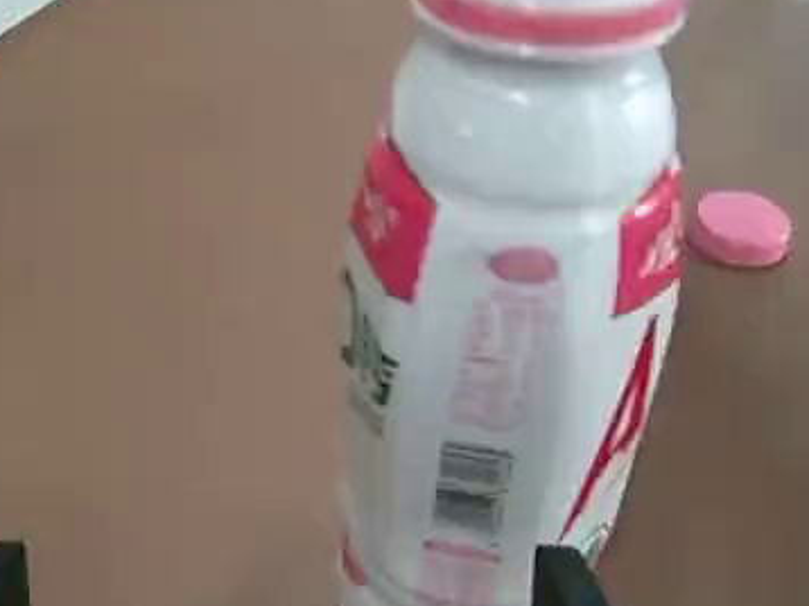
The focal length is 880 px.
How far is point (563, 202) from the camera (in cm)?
13.6
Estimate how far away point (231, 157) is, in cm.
43.1
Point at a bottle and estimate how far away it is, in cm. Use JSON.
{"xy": [511, 304], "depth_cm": 14.4}
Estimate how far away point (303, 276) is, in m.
0.36
